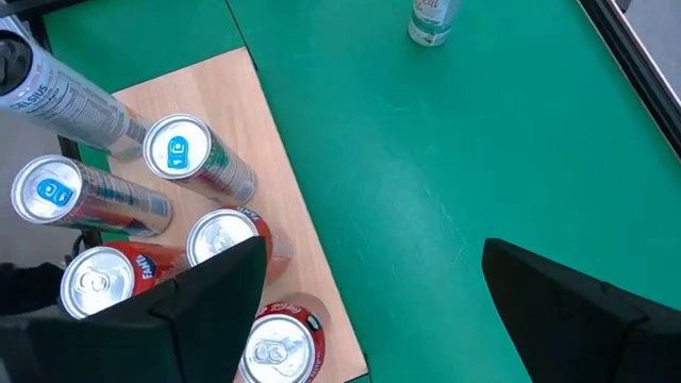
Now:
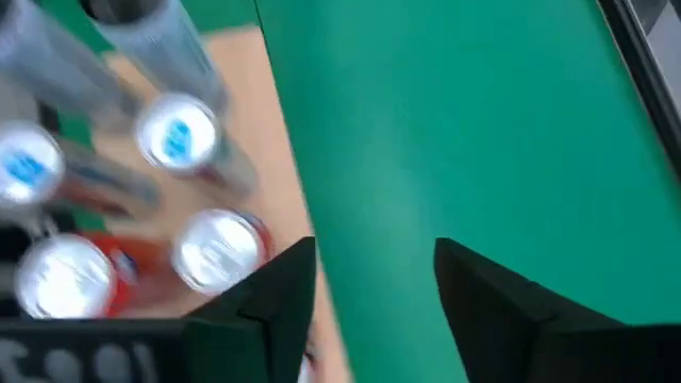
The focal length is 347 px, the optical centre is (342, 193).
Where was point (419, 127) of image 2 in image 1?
[402, 116]
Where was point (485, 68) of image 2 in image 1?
[459, 53]
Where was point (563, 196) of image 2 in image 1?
[547, 164]
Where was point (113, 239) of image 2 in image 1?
[134, 246]
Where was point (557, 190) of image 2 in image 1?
[540, 159]
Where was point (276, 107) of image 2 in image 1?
[266, 116]
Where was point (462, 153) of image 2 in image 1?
[445, 136]
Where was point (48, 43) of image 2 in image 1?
[63, 86]
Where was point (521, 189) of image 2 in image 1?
[506, 163]
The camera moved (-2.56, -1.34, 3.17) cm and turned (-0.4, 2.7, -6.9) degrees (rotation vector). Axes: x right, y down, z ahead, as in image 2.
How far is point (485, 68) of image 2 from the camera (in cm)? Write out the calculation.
In image 1: (459, 53)
Lens distortion: small
With the camera's turn undone = (459, 53) rotated by (0.4, -2.7, 6.9) degrees = (457, 66)
Parallax in x = 457 - 485 = -28 px
Pixels from centre = 457 - 342 = 115 px
Depth = (focal length · move right - pixels from centre · move ahead) / parallax = (347 · (-2.56) - 115 · 3.17) / (-28) = (-888.32 - 364.55) / (-28) = -1252.87 / (-28) = 44.7 cm
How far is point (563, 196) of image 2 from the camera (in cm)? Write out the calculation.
In image 1: (547, 164)
Lens distortion: small
With the camera's turn undone = (547, 164) rotated by (0.4, -2.7, 6.9) degrees = (528, 186)
Parallax in x = 528 - 563 = -35 px
Pixels from centre = 528 - 342 = 186 px
Depth = (focal length · move right - pixels from centre · move ahead) / parallax = (347 · (-2.56) - 186 · 3.17) / (-35) = (-888.32 - 589.62) / (-35) = -1477.94 / (-35) = 42.2 cm
